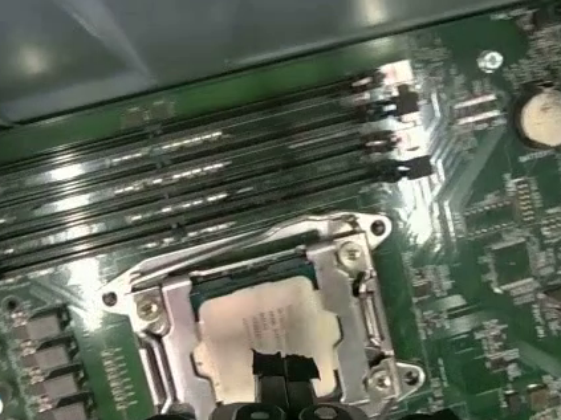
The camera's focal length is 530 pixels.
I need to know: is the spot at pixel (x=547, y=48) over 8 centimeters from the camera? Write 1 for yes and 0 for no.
1
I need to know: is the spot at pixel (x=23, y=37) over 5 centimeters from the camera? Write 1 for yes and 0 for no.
1
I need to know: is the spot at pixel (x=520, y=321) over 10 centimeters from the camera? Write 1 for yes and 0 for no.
1
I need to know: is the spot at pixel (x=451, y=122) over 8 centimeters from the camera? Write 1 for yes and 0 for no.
1
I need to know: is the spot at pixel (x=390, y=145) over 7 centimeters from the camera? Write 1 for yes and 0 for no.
1
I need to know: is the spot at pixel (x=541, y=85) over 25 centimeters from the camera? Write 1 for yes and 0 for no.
0
